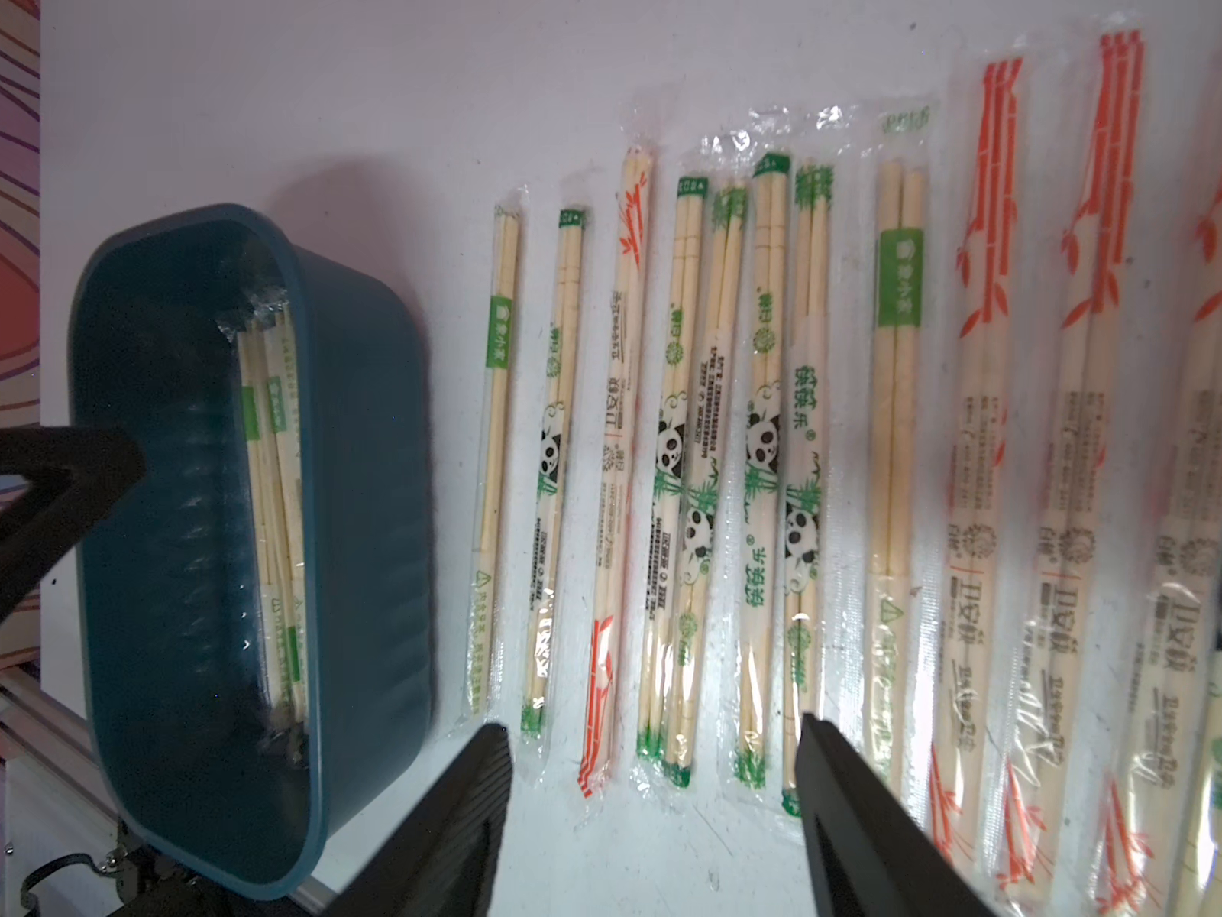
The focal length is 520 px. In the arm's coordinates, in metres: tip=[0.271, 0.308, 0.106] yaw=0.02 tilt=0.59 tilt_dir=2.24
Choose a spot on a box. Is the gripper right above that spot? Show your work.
Box: at (365, 477)
Going straight down, the gripper lands at: (764, 614)
Offset right in the image: about -0.147 m
Offset up in the image: about 0.043 m
Image right, in the arm's axes = (cos(yaw), sin(yaw)) = (cos(0.02), sin(0.02)) = (1.000, 0.020)
Image up, in the arm's axes = (-sin(yaw), cos(yaw)) = (-0.020, 1.000)
Move = offset right * image right + offset up * image up = -0.147 * (1.000, 0.020) + 0.043 * (-0.020, 1.000) = (-0.148, 0.040) m
Goal = tip + move = (0.271, 0.308) + (-0.148, 0.040) = (0.123, 0.348) m
Length of the move = sqrt((-0.148)^2 + 0.040^2) = 0.153 m
Lined up (within 0.02 m)? 0.153 >= 0.02, so no
